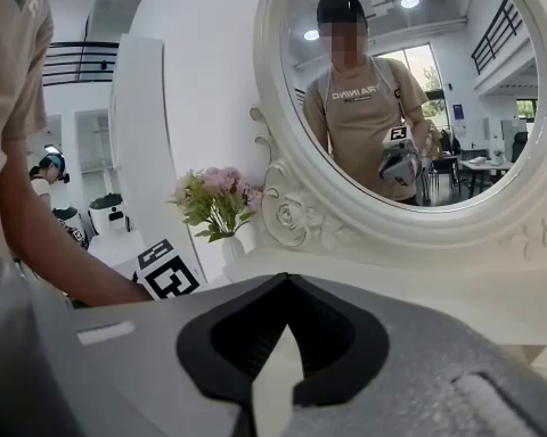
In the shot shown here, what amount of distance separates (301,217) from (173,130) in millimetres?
778

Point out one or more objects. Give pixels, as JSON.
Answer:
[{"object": "mirror", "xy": [425, 76]}]

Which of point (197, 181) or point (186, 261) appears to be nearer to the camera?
point (186, 261)

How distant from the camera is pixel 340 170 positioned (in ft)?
0.866

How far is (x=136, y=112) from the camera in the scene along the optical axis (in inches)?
24.76

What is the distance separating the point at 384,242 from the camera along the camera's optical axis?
0.786 ft

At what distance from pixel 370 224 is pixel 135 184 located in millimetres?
933

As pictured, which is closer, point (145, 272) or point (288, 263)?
point (145, 272)

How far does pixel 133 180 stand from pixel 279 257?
0.775 m

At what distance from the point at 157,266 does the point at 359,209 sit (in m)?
0.286

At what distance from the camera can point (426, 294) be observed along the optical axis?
18.5cm

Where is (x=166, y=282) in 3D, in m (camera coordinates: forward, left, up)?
(0.200, 0.133, -0.083)

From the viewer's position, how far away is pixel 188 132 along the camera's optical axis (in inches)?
24.05

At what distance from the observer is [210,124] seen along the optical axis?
493 millimetres

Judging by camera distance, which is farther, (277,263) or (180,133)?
(180,133)

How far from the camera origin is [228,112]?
0.416 metres

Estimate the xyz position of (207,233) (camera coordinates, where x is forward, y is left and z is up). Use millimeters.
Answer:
(428, 164, -41)

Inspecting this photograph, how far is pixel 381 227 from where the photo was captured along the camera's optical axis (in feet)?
0.747
